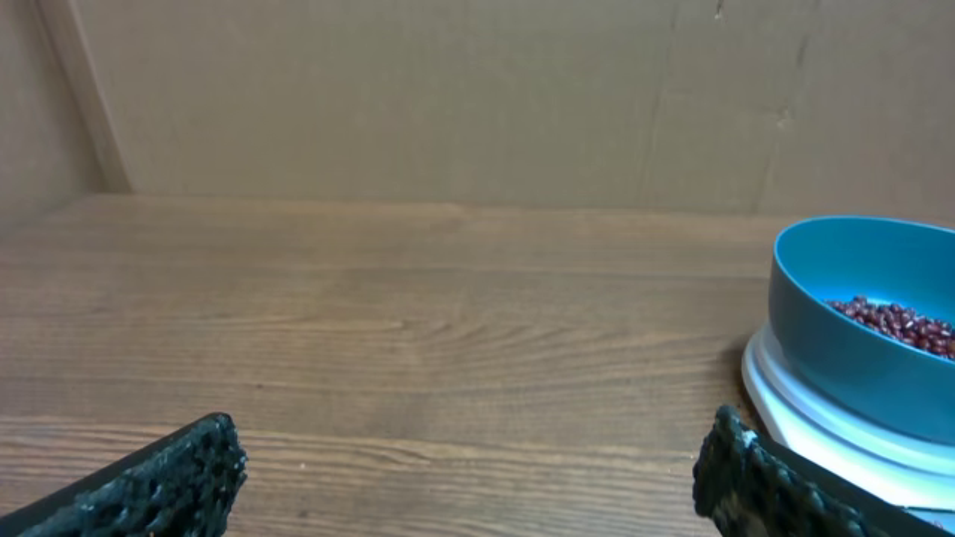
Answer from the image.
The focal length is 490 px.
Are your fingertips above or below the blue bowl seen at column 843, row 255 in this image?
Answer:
below
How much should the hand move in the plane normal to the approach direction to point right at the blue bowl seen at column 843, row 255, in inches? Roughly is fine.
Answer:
10 inches right; 3 inches down
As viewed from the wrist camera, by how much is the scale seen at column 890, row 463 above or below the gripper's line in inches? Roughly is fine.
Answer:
5 inches down
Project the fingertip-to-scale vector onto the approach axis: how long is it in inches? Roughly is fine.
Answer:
4 inches
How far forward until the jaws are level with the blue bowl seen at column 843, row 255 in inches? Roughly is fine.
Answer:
10 inches
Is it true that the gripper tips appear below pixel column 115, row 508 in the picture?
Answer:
no
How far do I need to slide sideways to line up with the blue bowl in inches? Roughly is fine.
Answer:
10 inches right
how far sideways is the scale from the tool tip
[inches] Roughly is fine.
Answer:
9 inches right
